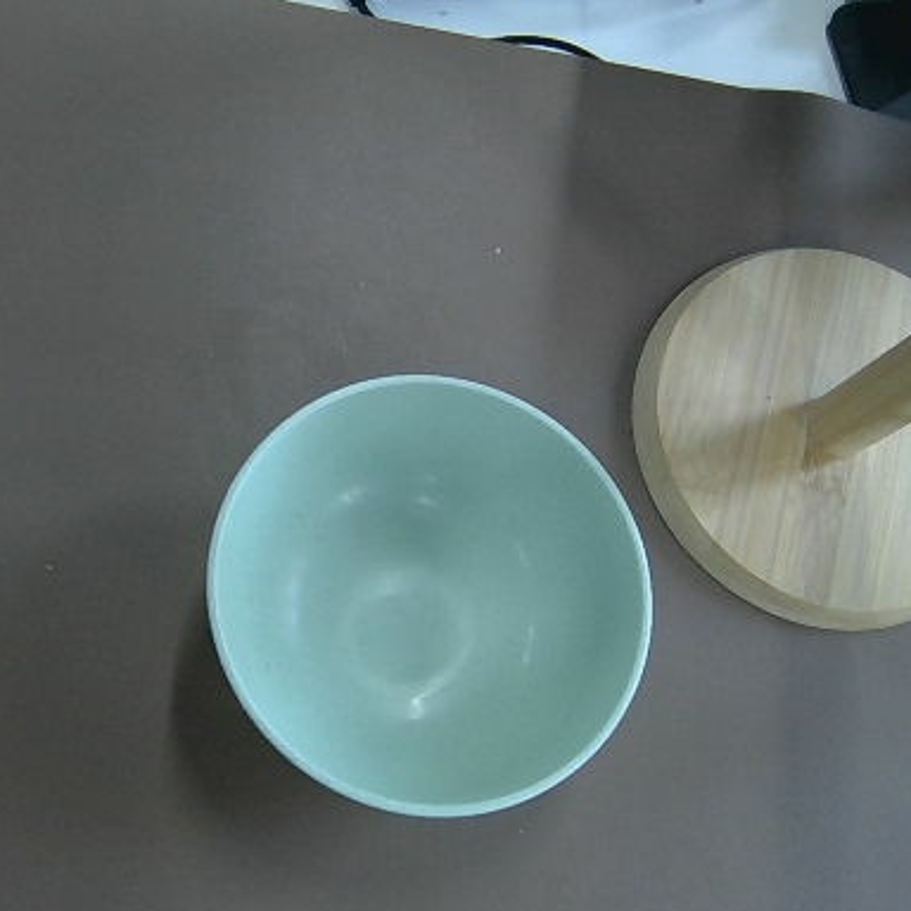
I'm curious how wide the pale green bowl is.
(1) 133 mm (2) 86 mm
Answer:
1
